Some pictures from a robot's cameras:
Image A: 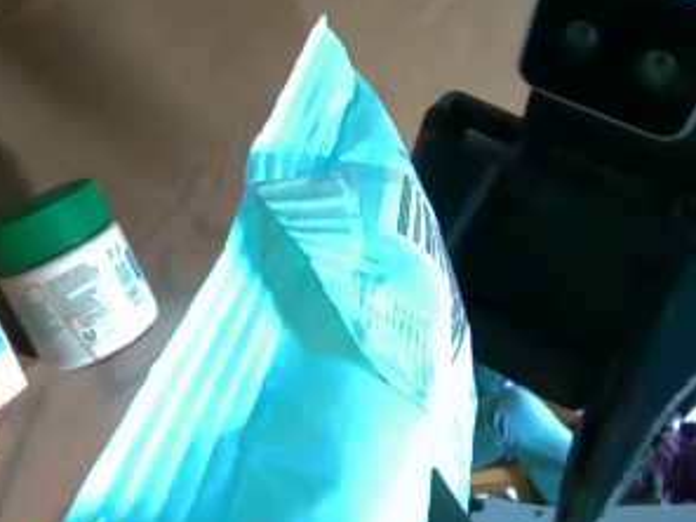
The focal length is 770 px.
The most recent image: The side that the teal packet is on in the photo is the left.
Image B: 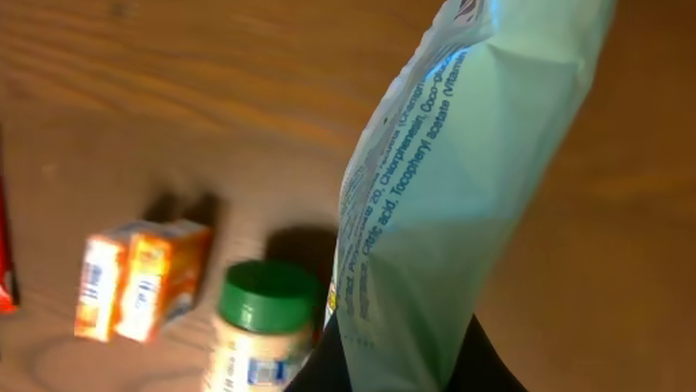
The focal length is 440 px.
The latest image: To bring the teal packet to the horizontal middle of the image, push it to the left.
